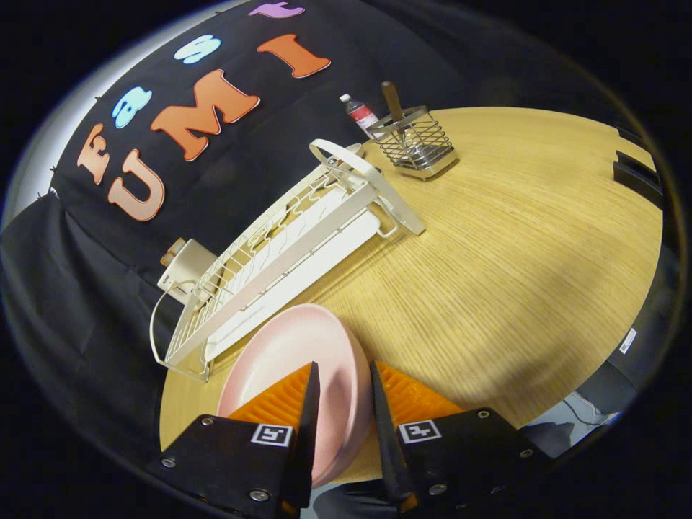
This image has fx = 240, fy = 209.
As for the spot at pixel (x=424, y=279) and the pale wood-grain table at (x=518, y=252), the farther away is the spot at pixel (x=424, y=279).
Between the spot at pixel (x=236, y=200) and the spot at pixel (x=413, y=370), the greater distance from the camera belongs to the spot at pixel (x=236, y=200).
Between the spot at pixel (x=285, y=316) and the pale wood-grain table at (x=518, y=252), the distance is 8.6 inches.
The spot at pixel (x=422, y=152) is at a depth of 10.3 inches.
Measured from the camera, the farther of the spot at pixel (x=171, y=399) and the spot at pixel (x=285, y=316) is the spot at pixel (x=171, y=399).
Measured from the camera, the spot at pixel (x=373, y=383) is 4.6 inches away.
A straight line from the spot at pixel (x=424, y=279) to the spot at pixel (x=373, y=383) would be 4.3 inches long.
